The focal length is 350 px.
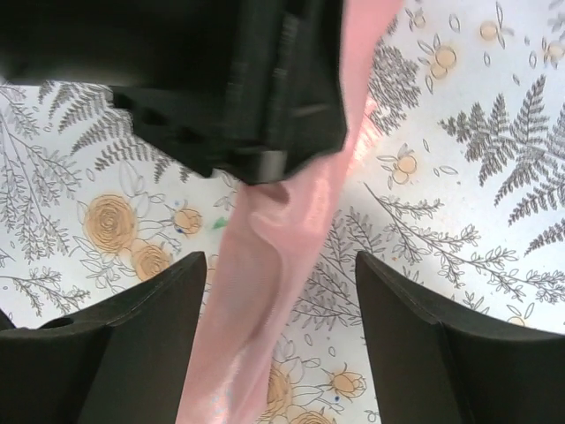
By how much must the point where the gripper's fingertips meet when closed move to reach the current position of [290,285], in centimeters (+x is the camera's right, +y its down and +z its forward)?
(0.5, 1.6, 2.4)

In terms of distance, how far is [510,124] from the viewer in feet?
0.592

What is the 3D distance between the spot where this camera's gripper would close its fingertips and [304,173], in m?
0.045

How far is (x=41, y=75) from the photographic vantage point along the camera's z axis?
0.236 ft

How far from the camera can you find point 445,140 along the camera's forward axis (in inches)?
7.38

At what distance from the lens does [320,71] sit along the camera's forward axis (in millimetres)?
132

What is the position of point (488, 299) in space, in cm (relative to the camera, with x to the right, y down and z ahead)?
(11.3, 4.6, 18.8)

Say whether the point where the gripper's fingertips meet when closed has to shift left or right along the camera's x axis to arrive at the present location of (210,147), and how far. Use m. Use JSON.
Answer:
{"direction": "left", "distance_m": 0.018}

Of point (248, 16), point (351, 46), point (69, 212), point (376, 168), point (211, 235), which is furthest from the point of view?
point (69, 212)

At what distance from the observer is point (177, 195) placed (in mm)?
221

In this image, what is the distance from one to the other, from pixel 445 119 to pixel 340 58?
0.282 feet

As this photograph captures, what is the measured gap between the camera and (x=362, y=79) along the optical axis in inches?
7.29

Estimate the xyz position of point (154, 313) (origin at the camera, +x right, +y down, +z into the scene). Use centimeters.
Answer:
(-3.4, 2.6, 9.2)

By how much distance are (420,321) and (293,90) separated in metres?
0.069

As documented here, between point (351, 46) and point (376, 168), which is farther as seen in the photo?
point (376, 168)

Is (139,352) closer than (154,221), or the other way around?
(139,352)

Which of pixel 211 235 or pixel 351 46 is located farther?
pixel 211 235

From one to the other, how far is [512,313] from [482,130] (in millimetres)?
100

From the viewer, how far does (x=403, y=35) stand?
0.618 feet

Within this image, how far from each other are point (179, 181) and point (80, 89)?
0.312 ft

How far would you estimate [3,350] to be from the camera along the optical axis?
0.146ft

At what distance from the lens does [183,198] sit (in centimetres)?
22.1

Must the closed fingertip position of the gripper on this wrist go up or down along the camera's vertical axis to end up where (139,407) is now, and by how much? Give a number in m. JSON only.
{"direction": "down", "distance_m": 0.027}

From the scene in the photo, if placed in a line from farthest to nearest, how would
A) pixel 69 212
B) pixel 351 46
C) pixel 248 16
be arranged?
pixel 69 212
pixel 351 46
pixel 248 16

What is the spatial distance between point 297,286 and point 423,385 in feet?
0.337

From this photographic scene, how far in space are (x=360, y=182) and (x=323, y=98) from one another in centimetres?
6.9

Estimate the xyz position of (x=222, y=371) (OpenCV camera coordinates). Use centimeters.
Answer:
(-3.3, 8.4, 18.6)
